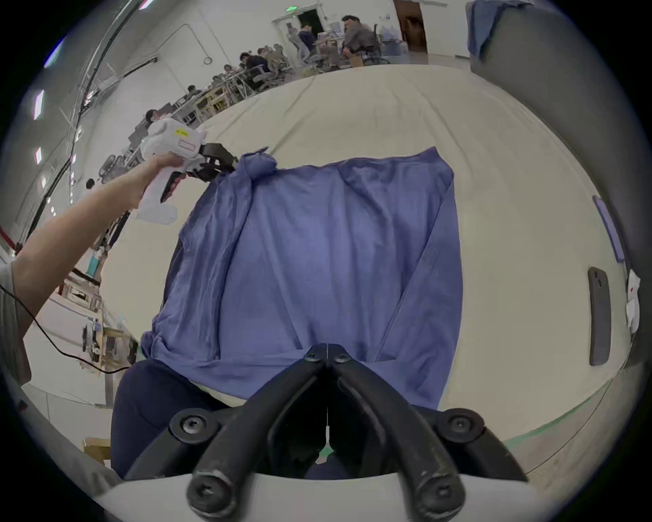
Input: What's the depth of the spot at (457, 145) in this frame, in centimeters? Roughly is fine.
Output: 26 centimeters, roughly.
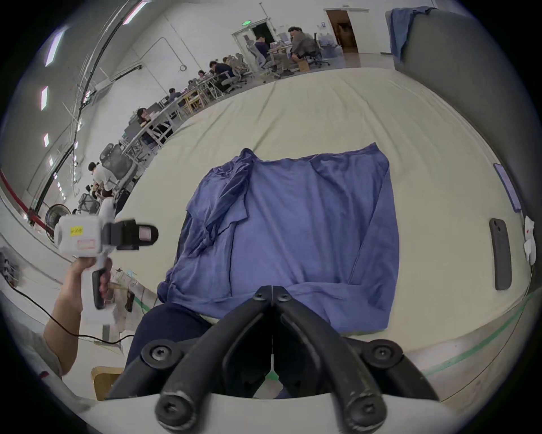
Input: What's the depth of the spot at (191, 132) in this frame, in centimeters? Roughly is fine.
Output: 91 centimeters, roughly.
